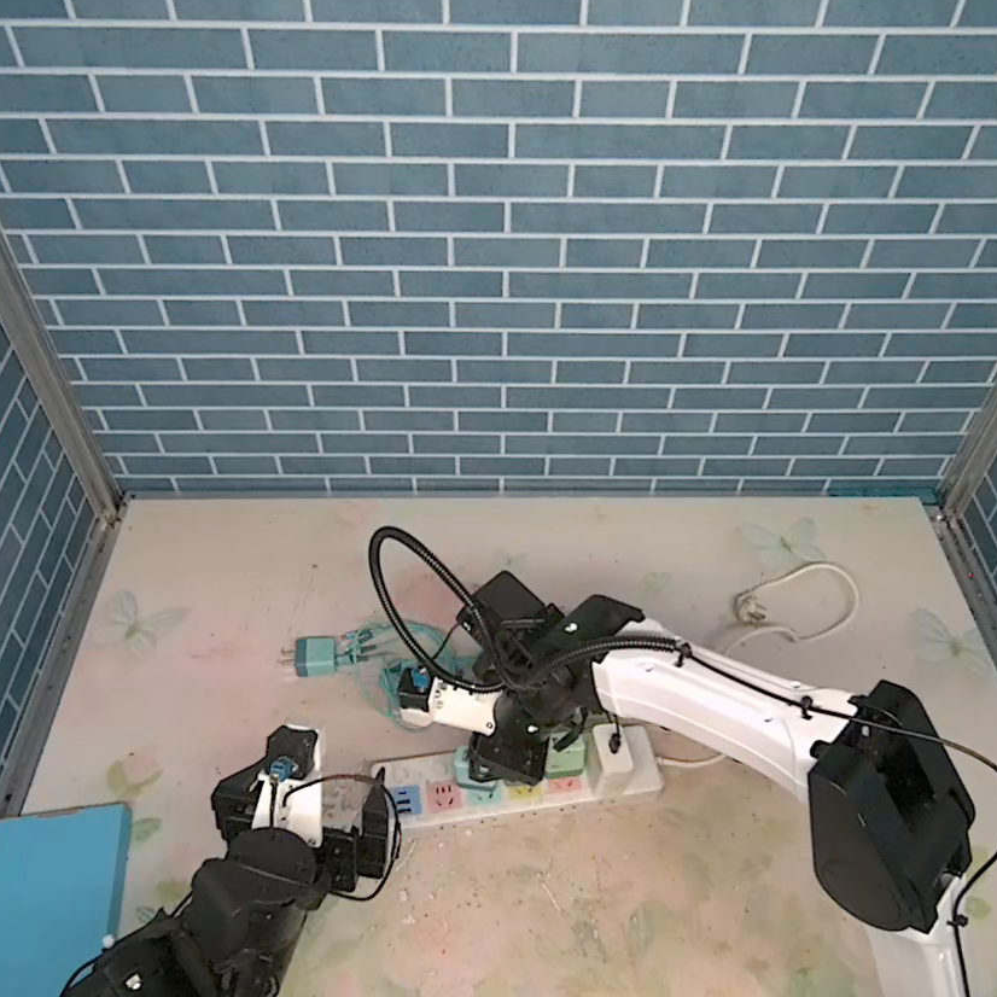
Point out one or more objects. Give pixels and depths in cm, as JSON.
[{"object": "white charger adapter", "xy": [618, 769], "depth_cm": 88.4}, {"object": "black corrugated cable conduit", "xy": [385, 531], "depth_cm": 74.6}, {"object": "blue sheet at left", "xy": [47, 901], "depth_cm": 85.0}, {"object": "teal multi-head cable", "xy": [402, 641], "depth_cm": 78.1}]
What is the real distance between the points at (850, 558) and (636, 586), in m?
0.295
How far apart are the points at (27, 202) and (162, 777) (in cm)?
63.5
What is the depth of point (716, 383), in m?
1.140
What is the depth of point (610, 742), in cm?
89.2
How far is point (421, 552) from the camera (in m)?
0.728
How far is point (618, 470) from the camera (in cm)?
125.9
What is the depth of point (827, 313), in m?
1.061
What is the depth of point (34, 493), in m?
1.093
